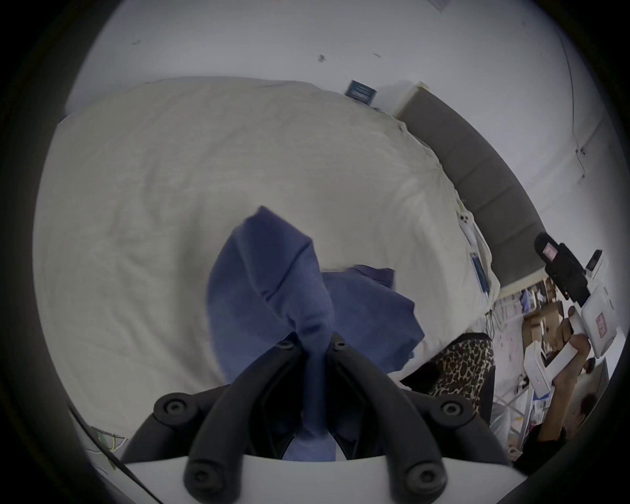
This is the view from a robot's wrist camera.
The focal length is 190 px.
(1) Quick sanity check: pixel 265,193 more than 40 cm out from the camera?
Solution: No.
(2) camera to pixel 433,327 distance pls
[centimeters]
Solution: It's 32.2 cm away.
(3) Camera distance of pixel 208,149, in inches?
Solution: The depth is 11.3 in.
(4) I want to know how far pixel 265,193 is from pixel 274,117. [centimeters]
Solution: Somewhere around 29.3 cm.
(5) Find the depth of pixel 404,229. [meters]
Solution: Estimated at 0.400 m.
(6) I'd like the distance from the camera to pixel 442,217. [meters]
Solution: Roughly 0.510 m.
